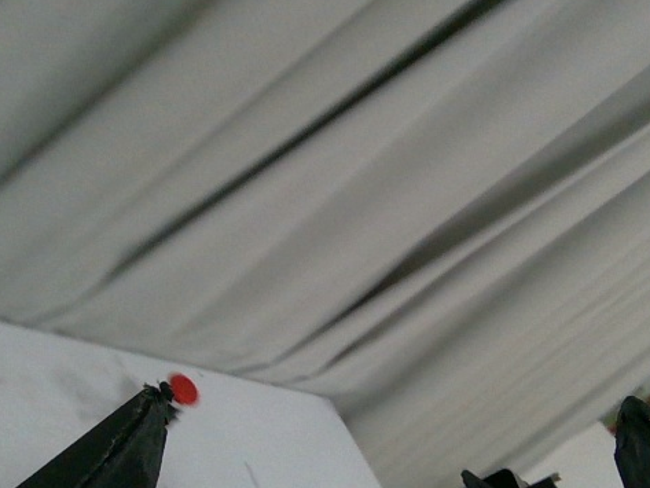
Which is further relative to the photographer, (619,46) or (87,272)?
(619,46)

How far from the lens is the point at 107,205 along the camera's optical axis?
431mm

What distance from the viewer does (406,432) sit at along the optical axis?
111.5 cm

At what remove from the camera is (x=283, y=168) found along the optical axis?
0.503 metres

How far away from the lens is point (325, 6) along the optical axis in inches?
15.43

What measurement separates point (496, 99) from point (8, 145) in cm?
45.9

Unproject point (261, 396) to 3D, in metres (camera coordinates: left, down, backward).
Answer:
(0.099, 0.240, -0.853)

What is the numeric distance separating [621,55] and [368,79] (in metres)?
0.327

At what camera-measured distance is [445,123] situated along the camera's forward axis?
586mm

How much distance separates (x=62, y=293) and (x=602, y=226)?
2.762 ft

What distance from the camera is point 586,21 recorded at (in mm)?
562

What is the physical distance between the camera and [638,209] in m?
0.917

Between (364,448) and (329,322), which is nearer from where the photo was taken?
(329,322)

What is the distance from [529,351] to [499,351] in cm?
11.3

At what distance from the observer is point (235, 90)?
0.401 metres

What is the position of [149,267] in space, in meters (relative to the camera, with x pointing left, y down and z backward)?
(0.168, 0.023, -0.525)

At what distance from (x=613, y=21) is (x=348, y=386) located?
716 millimetres

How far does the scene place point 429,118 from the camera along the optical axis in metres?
0.569

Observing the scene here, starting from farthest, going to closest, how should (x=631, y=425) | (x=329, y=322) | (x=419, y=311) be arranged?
(x=419, y=311) > (x=329, y=322) > (x=631, y=425)

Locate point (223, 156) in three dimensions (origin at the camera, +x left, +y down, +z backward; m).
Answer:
(0.083, -0.072, -0.455)

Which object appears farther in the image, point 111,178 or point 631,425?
point 111,178

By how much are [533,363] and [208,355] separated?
780 millimetres

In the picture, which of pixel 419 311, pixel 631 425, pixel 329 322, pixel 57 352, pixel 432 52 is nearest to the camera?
pixel 631 425
